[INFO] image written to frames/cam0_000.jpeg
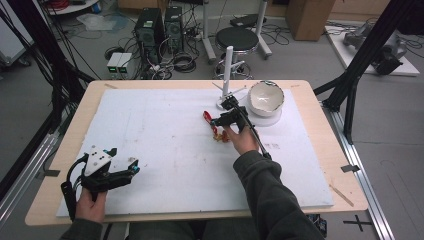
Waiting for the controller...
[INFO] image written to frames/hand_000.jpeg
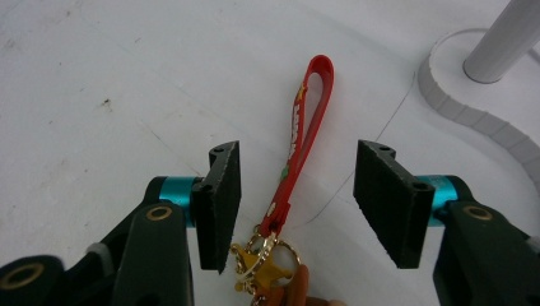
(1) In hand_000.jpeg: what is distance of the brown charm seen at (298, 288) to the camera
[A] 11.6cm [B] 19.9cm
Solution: A
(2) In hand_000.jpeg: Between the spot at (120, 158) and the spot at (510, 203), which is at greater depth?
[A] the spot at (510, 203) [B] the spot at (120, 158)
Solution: B
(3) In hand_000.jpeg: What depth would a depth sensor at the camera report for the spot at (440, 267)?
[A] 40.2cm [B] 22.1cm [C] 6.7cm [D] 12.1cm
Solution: C
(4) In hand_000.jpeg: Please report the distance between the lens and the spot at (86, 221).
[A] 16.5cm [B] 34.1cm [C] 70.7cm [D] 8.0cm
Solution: A
